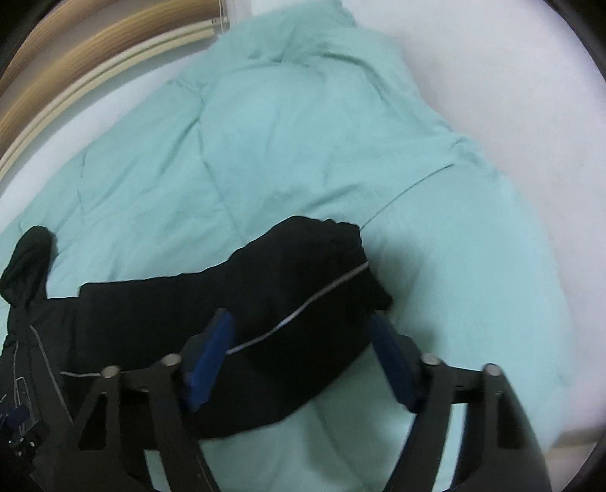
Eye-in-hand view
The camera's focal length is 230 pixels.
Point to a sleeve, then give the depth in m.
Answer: (x=295, y=287), 0.19 m
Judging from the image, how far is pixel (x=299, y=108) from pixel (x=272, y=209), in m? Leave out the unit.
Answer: 0.13
